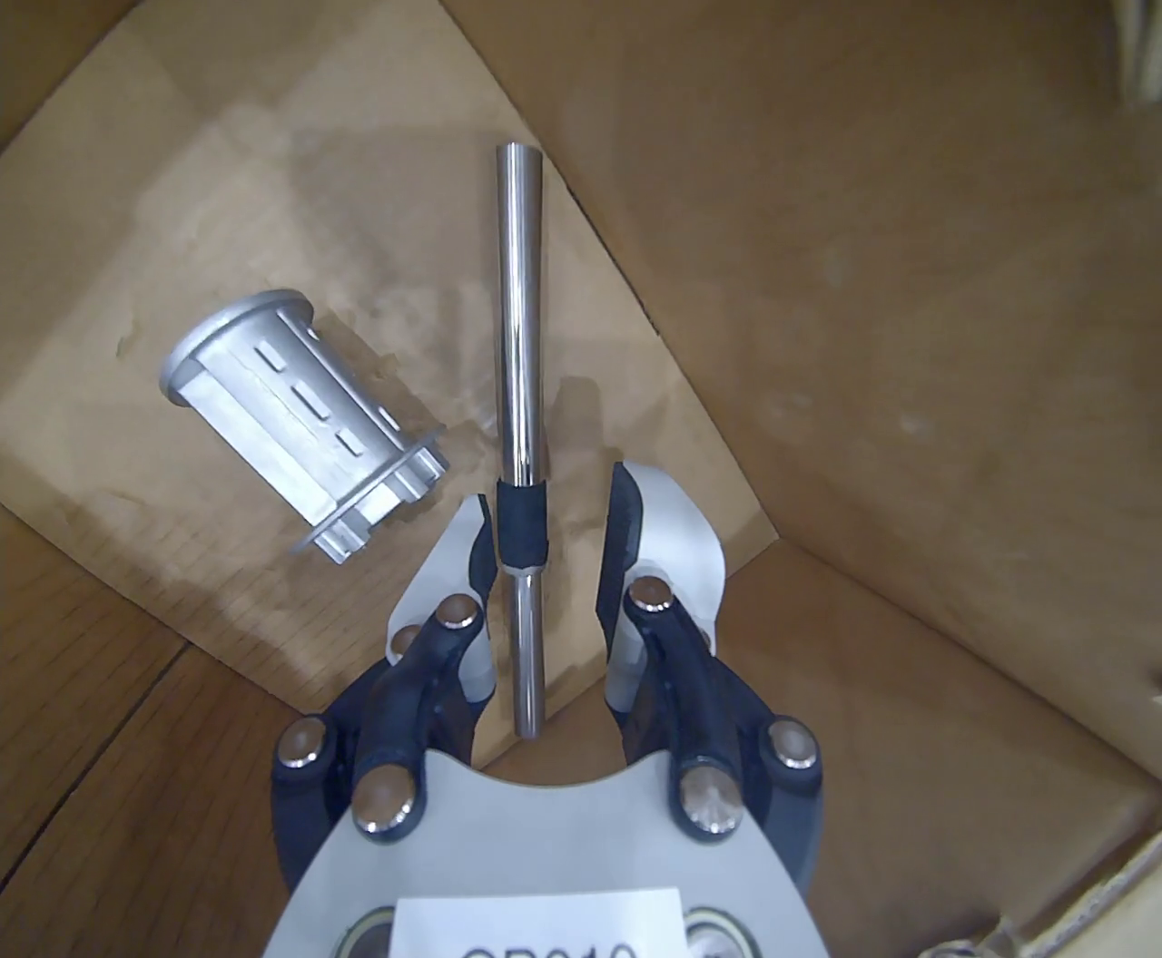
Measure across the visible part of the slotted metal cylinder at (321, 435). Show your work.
Actual size ≈ 6.8 cm
Edge pixels: (207, 317), (394, 510)
Apparent size = √((394 − 207)² + (510 − 317)²) = 269 px
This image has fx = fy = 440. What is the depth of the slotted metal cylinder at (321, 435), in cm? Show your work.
Depth = focal length × actual size ÷ apparent size = 440 × 6.8 ÷ 269 = 11.1 cm
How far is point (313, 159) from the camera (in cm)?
13.5
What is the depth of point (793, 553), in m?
0.21
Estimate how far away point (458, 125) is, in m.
0.14
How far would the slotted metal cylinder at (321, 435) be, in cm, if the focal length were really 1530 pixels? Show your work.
Depth = focal length × actual size ÷ apparent size = 1530 × 6.8 ÷ 269 = 38.7 cm
